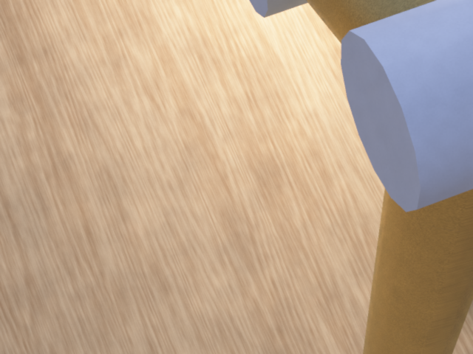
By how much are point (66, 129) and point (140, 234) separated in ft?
0.490

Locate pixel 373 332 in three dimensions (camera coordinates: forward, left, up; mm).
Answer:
(670, -90, -102)

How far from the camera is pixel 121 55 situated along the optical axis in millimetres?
1181

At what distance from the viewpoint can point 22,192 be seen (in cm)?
113.0

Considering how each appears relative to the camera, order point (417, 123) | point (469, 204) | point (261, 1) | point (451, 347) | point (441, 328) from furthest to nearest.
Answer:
1. point (451, 347)
2. point (441, 328)
3. point (261, 1)
4. point (469, 204)
5. point (417, 123)

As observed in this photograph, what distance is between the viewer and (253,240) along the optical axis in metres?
1.114

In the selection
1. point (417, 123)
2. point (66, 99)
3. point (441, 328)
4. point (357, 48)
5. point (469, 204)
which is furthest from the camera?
point (66, 99)

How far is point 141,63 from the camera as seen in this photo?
117.8 cm

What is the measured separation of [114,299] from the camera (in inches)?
43.07

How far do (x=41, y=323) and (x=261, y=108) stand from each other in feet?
1.113

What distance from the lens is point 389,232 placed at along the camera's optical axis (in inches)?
20.95

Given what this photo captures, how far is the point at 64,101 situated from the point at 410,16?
2.606 ft

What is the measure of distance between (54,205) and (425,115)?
2.580 ft

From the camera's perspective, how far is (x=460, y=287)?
556 mm

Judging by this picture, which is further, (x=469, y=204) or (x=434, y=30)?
(x=469, y=204)

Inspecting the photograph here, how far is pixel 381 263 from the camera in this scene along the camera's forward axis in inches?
22.62

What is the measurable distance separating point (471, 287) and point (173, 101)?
645 mm

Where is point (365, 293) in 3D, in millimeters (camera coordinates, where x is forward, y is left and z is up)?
(1096, -138, -124)

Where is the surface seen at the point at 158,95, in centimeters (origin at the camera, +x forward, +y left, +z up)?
(116.5, 8.9, 9.3)

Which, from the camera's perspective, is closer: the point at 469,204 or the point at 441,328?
the point at 469,204

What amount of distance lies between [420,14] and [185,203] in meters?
0.730

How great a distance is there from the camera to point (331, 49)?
1.183m
